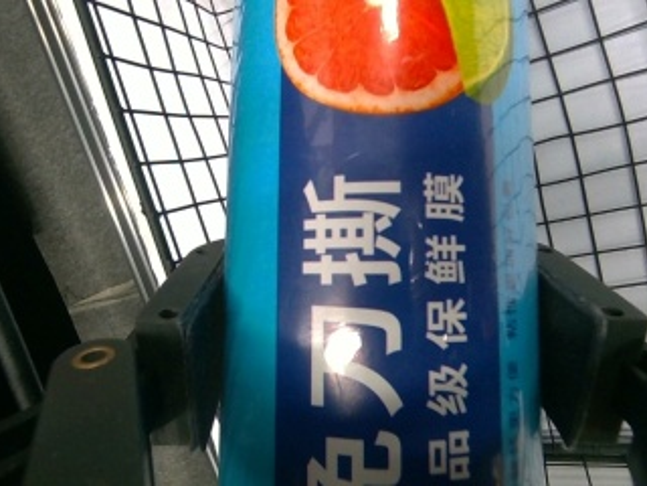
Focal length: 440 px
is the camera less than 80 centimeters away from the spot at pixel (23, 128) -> no
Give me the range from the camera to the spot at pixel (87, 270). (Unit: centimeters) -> I'd say 137.7 centimeters.
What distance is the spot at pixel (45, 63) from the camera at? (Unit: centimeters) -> Somewhere near 123.4 centimeters.
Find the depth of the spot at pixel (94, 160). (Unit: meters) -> The spot at pixel (94, 160) sits about 1.263 meters away.
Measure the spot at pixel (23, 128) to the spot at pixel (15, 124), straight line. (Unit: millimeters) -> The distance is about 35 millimeters.
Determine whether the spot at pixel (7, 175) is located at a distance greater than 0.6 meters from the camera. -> yes
